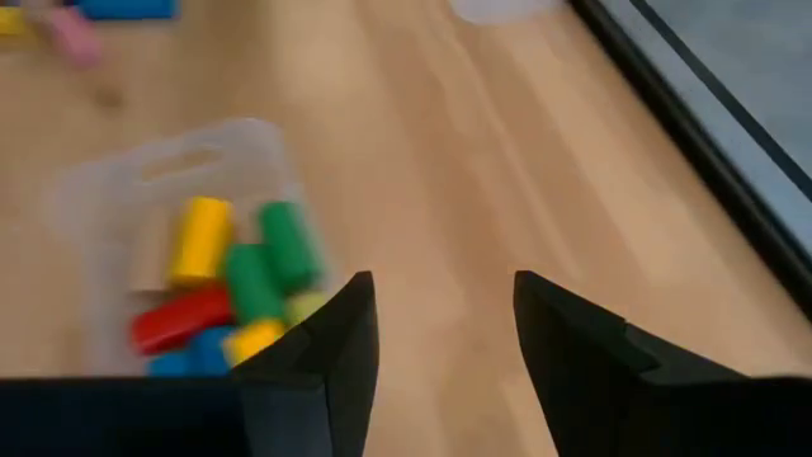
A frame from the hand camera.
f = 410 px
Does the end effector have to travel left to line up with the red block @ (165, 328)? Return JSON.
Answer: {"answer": true}
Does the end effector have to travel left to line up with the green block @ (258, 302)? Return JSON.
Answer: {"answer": true}
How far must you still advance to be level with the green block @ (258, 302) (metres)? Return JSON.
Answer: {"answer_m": 0.134}
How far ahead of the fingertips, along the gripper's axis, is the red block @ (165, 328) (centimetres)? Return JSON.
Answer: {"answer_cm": 12.4}
